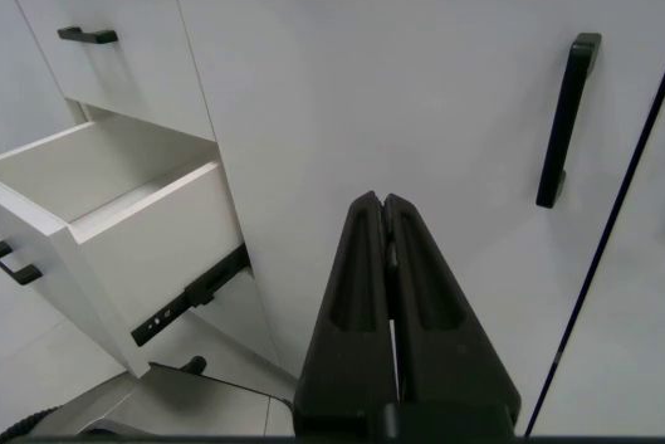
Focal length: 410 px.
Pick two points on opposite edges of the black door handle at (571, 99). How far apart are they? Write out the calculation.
Actual size ≈ 10.1 cm
Edge pixels: (542, 207), (589, 33)
Apparent size = sqrt((589 - 542)^2 + (207 - 33)^2) = 180 px
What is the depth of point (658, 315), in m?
0.284
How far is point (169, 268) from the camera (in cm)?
49.5
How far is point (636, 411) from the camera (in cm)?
34.1
